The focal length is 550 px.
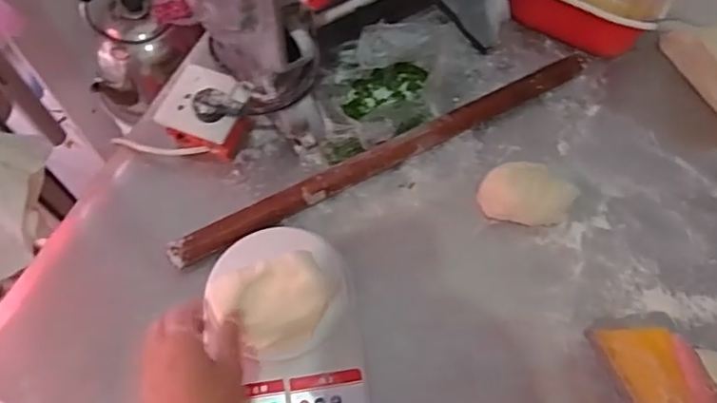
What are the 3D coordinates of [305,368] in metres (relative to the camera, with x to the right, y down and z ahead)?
(-0.051, 0.160, 0.527)

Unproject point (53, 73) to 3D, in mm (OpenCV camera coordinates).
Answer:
(-613, -257, 1107)

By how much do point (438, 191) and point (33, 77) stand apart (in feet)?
2.957

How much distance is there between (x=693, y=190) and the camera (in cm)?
65.4

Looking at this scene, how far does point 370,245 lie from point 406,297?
0.071m

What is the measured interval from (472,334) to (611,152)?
11.60 inches

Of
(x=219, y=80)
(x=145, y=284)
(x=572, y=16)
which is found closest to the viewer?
(x=145, y=284)

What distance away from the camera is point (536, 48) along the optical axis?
2.474 ft

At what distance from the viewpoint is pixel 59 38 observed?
1.075 meters

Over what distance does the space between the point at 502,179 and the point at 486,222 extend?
0.056 m

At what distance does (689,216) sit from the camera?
637 mm

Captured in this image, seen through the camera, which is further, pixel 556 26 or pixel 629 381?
pixel 556 26

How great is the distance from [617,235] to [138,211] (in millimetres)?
550

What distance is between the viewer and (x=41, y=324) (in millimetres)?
557

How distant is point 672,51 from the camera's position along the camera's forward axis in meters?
0.738

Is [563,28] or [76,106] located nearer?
[563,28]

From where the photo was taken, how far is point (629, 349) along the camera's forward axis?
1.648ft

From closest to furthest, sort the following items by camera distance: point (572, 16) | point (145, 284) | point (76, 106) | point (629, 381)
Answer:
point (629, 381) → point (145, 284) → point (572, 16) → point (76, 106)

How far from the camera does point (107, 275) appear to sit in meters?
0.592

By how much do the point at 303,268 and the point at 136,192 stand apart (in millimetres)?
248

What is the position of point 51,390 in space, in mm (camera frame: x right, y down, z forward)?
(-293, 180, 525)

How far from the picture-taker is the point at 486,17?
694mm

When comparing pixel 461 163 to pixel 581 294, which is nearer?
pixel 581 294
